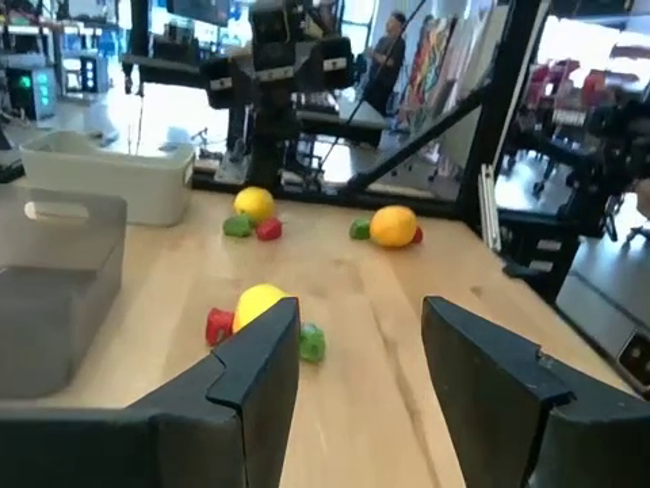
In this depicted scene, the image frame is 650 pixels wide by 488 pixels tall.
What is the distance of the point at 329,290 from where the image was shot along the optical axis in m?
0.486

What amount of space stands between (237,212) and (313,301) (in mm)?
212

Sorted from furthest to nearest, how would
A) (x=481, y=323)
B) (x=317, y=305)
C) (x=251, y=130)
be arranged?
(x=251, y=130) → (x=317, y=305) → (x=481, y=323)

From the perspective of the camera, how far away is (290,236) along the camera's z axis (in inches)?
23.82

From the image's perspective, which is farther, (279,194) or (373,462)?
(279,194)

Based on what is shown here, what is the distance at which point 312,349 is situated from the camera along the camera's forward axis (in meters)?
0.367

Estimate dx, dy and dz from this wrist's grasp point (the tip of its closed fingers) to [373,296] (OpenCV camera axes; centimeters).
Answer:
(4.4, 3.8, 38.3)

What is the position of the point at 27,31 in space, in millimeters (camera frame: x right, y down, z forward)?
(-2696, -1921, 3940)

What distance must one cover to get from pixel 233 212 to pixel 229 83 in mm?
190

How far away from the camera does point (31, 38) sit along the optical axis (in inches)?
157.01

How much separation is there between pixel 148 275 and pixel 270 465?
41.6 centimetres

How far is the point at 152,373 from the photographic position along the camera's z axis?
1.075ft

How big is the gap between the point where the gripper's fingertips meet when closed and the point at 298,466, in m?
0.207

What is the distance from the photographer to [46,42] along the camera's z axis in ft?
13.678

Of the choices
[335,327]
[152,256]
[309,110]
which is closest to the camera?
[335,327]

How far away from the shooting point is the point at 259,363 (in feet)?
0.232

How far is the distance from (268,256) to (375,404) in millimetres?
252

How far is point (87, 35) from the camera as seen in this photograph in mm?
4385

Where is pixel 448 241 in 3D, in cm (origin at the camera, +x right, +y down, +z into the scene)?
(19.2, -0.3, 68.5)

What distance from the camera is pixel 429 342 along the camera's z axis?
0.100 meters

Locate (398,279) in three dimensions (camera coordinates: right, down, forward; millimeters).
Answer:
(90, 44, 538)

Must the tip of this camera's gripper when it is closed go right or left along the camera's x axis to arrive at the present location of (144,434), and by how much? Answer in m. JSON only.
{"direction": "left", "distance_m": 0.024}

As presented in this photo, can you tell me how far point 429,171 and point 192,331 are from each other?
57.4 centimetres

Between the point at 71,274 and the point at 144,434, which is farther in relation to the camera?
the point at 71,274

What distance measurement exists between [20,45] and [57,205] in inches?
184.71

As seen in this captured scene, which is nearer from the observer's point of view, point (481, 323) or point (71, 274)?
point (481, 323)

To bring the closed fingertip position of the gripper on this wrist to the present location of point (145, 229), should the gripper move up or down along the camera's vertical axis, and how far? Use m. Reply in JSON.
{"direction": "up", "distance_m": 0.038}
